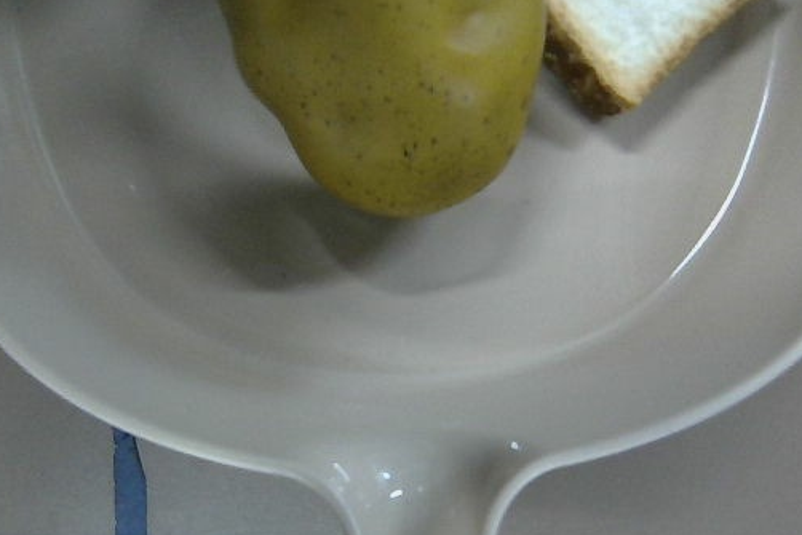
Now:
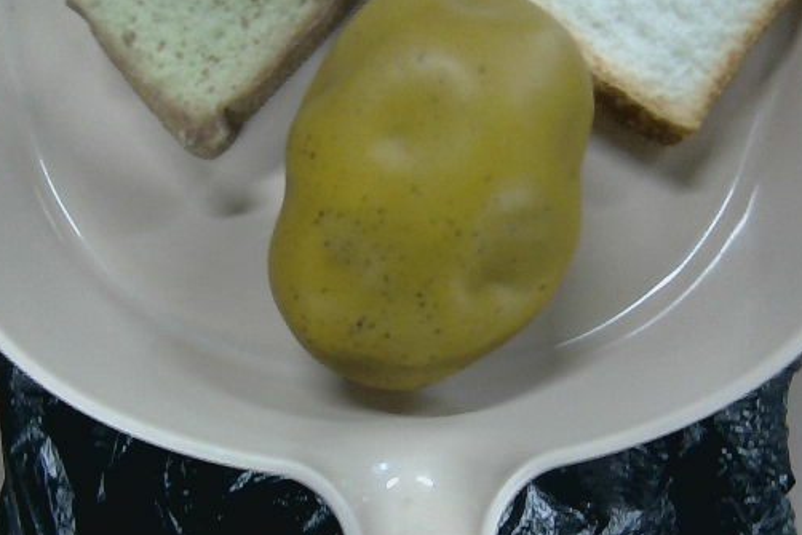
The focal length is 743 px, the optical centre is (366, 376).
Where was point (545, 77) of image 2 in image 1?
out of view
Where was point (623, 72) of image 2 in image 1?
moved
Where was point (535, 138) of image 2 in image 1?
out of view
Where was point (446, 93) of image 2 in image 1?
out of view
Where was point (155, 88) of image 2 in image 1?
out of view
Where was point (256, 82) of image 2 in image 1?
out of view
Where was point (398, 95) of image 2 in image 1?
out of view
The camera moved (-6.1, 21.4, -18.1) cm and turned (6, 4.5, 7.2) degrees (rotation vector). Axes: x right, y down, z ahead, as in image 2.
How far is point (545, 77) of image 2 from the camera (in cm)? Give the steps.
Same point in image 1: out of view, so can't triangulate
Estimated depth ≈ 16.8 cm
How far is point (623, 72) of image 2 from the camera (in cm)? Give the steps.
Same point in image 1: it moved, so can't triangulate
Estimated depth ≈ 20.5 cm
